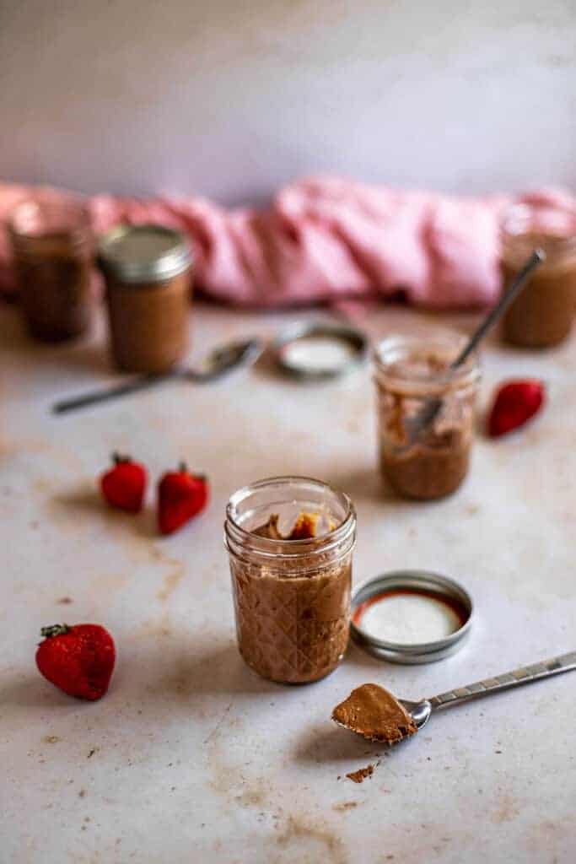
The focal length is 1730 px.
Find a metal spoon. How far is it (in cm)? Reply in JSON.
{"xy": [196, 375], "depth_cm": 126.9}
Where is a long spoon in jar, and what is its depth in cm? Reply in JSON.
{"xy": [471, 346], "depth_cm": 110.5}
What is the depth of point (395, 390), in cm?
110.3
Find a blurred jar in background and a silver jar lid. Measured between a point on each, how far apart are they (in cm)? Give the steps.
Blurred jar in background: pixel (146, 295), depth ≈ 124.6 cm
Silver jar lid: pixel (411, 616), depth ≈ 100.4 cm
Offset in the image plane ≈ 26.8 cm
Depth offset = 124.6 - 100.4 = 24.2 cm
Total distance = √(offset in the image plane² + depth offset²) = √(26.8² + 24.2²) = 36.1 cm
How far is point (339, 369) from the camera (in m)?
1.26
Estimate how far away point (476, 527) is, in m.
1.08
